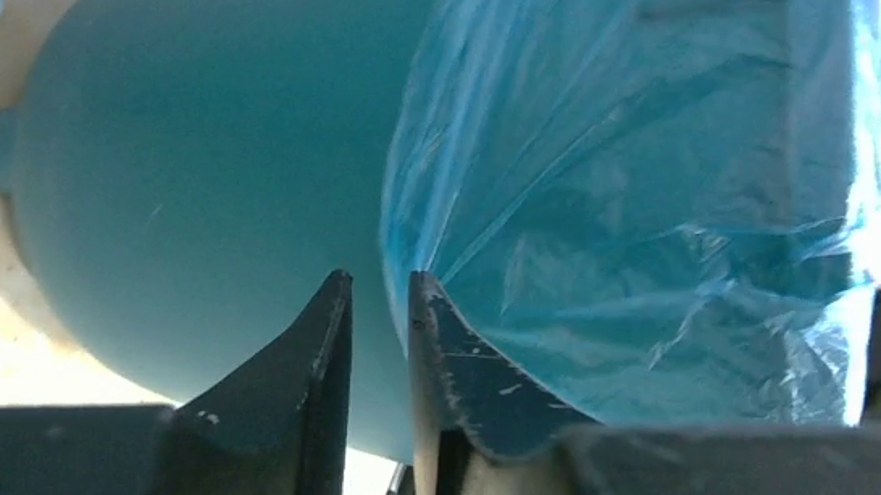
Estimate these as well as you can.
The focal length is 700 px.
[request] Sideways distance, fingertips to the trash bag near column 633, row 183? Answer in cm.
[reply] right: 4.6
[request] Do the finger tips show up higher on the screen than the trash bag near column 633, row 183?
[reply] no
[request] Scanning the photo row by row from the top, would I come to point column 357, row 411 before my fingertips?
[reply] no
